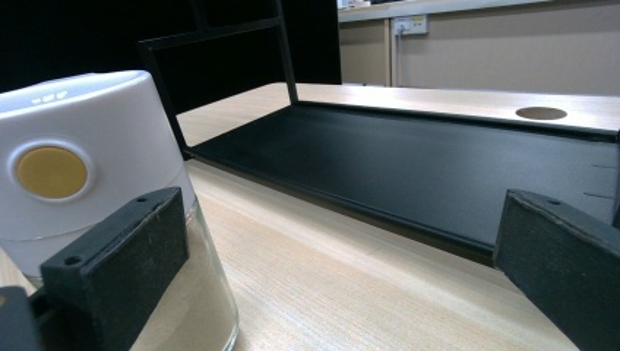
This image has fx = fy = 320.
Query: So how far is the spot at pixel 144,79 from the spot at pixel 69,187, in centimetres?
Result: From the spot at pixel 144,79 to the spot at pixel 69,187 it is 2.9 cm.
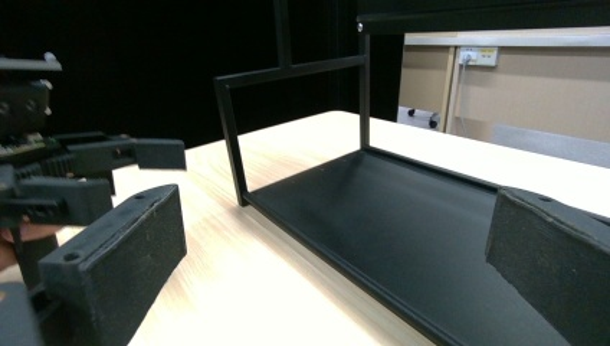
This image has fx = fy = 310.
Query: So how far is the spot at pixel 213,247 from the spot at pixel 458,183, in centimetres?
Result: From the spot at pixel 213,247 to the spot at pixel 458,183 it is 27.2 cm.
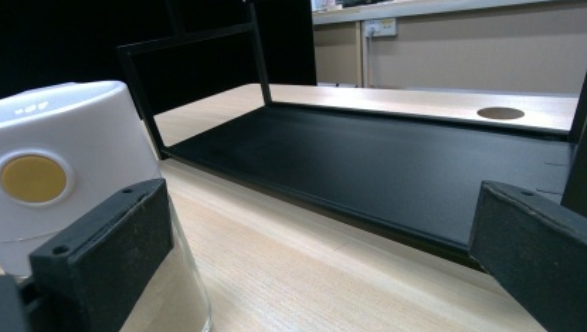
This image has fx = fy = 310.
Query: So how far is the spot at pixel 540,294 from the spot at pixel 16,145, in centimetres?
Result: From the spot at pixel 540,294 to the spot at pixel 16,145 it is 11.2 cm.
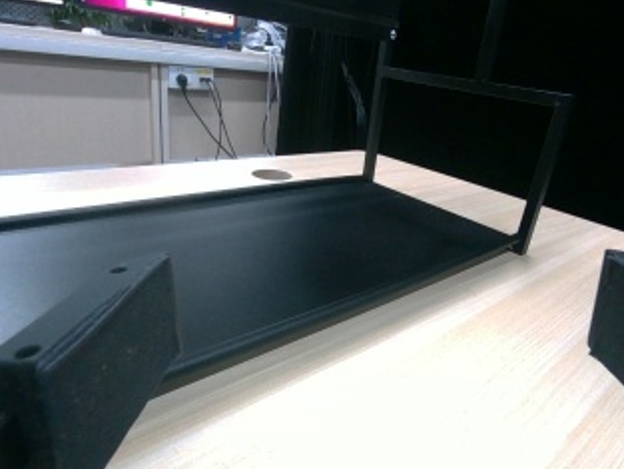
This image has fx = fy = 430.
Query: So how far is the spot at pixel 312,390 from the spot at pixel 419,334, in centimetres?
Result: From the spot at pixel 312,390 to the spot at pixel 419,334 it is 8.4 cm.
